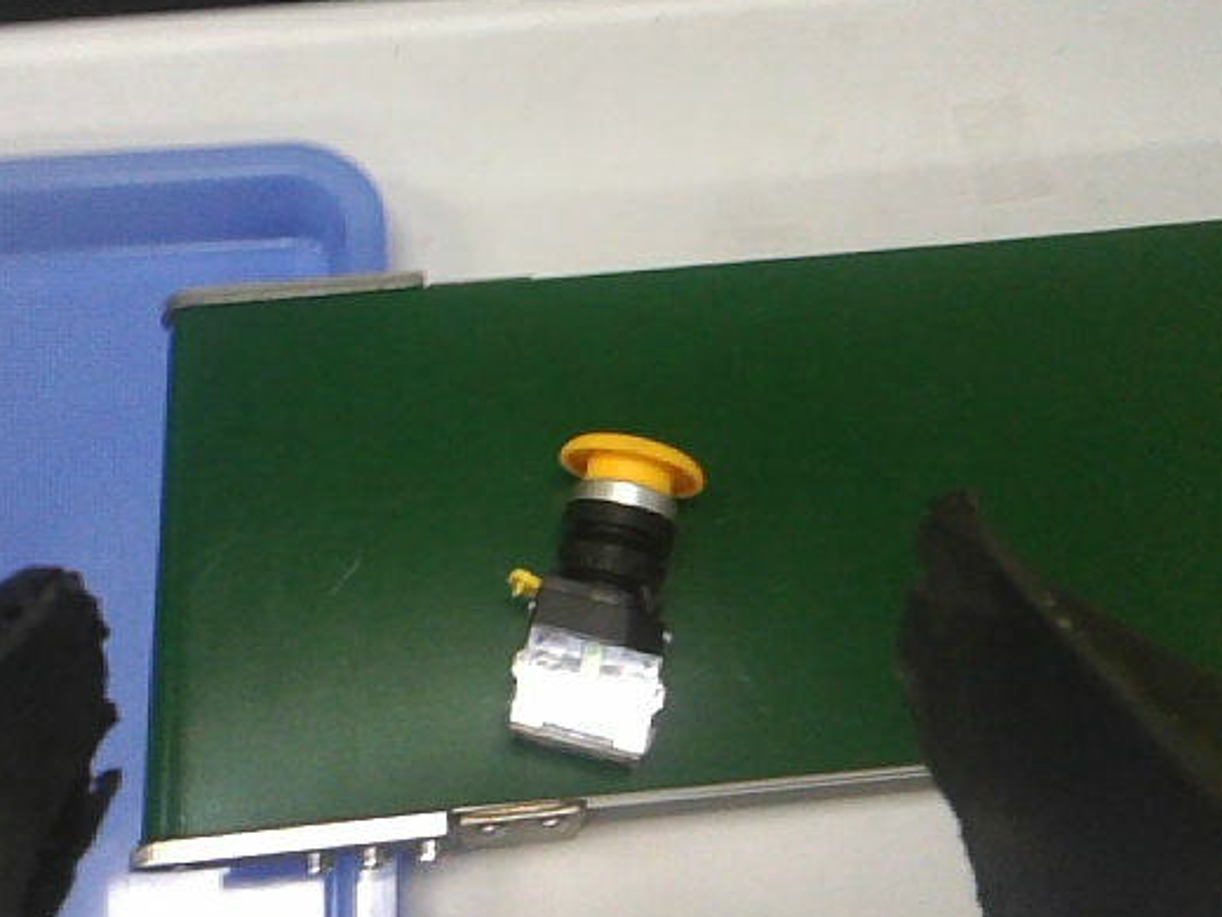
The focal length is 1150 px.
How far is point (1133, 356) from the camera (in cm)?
33.0
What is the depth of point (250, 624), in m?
0.301
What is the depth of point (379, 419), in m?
0.323
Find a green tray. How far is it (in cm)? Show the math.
Position in the image: (360, 454)
Edge pixels: (678, 271), (717, 792)
Size in pixels = √((717 − 678)² + (792 − 271)²) = 522 px
Actual size ≈ 14.4 cm
Depth = focal length × actual size ÷ size in pixels = 1150 × 14.4 ÷ 522 = 31.7 cm
